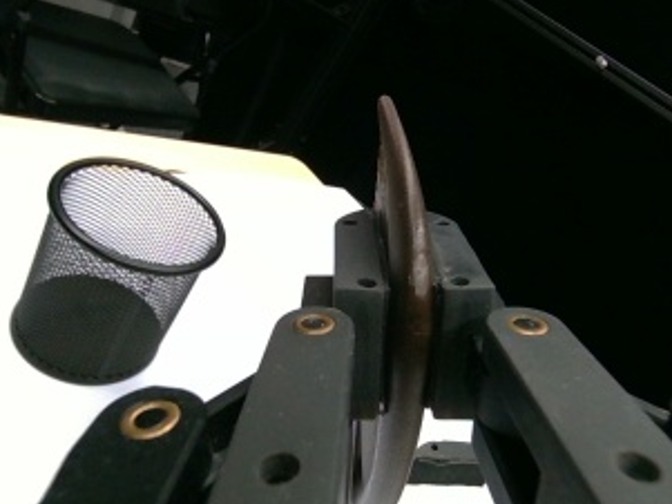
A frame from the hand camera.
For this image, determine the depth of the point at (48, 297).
Close to 25.0 cm.
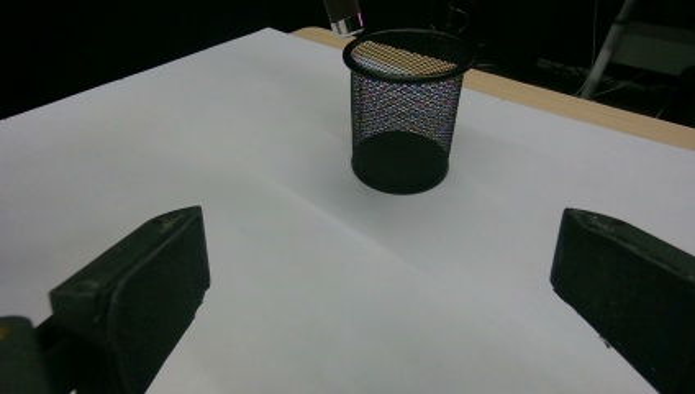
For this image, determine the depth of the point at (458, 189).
Close to 28.3 cm.
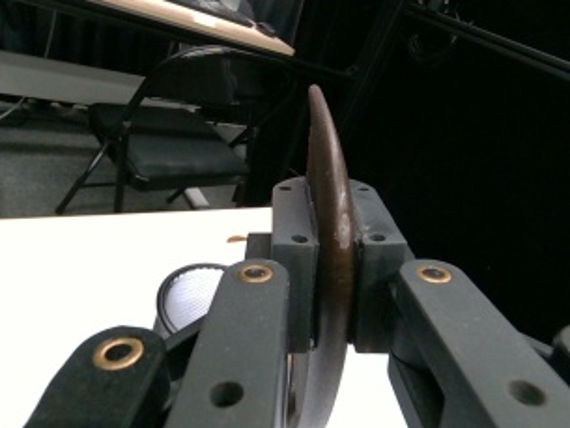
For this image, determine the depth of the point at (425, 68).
Close to 131.1 cm.
